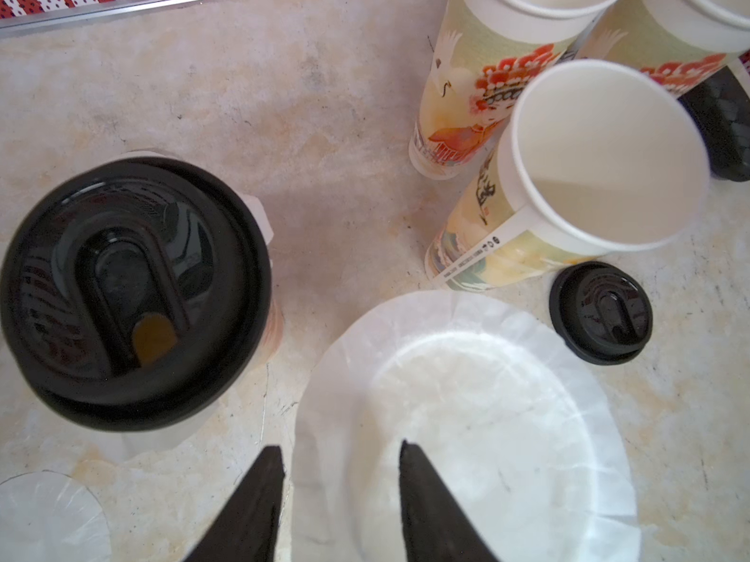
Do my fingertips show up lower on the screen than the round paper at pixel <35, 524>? No.
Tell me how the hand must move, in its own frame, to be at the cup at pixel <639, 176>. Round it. 16 centimetres right, 6 centimetres up and 11 centimetres forward to get there.
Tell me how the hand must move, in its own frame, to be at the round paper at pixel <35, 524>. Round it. 23 centimetres left, 17 centimetres down and 7 centimetres forward to get there.
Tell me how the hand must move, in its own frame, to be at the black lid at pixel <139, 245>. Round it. 6 centimetres left, 5 centimetres up and 3 centimetres forward to get there.
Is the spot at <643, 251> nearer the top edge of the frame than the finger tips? Yes.
